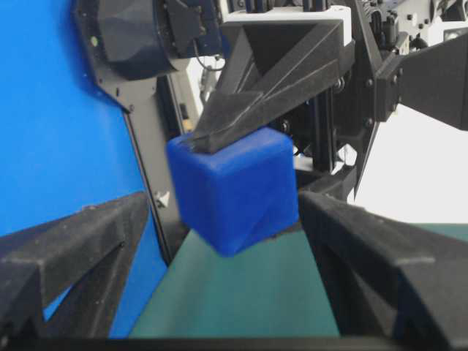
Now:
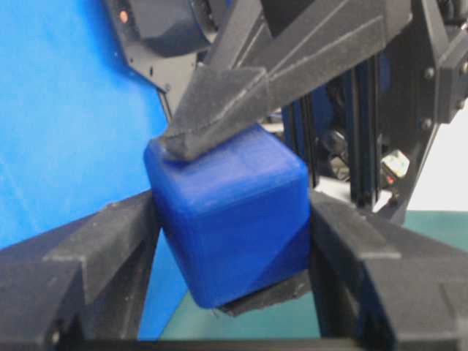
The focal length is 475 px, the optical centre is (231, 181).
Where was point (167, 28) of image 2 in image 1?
[134, 53]
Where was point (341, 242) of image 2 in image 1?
on the gripper
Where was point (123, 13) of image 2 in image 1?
[93, 38]
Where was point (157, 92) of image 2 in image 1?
[122, 112]
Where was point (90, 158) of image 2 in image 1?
[61, 170]
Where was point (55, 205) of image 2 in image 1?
[28, 214]
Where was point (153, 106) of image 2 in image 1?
[118, 125]
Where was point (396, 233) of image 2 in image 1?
on the gripper
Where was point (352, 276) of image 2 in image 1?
on the gripper
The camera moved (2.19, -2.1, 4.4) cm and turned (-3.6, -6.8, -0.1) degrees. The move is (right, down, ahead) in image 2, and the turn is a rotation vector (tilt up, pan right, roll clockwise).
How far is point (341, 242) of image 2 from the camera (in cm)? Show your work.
In image 1: it moves with the camera, so can't triangulate
Estimated depth ≈ 10.6 cm
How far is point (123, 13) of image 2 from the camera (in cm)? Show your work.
In image 1: (93, 38)
Lens distortion: small
Without the rotation = (93, 38) rotated by (3.6, 6.8, 0.1) degrees = (150, 9)
Parallax in x = 150 - 123 = 27 px
Pixels from centre = 150 - 231 = -81 px
Depth = (focal length * move right - pixels from centre * move ahead) / parallax = (475 * 2.19 - (-81) * 4.4) / 27 = (1040.25 - (-356.4)) / 27 = 1396.65 / 27 = 51.7 cm
